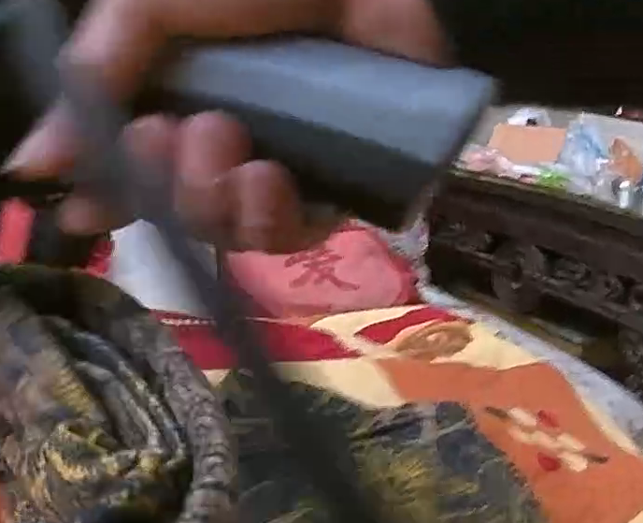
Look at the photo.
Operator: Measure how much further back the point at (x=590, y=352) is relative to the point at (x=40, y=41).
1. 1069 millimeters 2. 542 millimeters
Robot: 1.
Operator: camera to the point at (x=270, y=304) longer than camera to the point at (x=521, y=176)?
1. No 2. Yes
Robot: 1.
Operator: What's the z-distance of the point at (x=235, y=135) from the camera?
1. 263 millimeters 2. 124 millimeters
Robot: 2.
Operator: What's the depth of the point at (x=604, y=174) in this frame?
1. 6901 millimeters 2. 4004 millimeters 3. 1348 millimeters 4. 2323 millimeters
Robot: 3.
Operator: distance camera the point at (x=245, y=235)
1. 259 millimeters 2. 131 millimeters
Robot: 2.
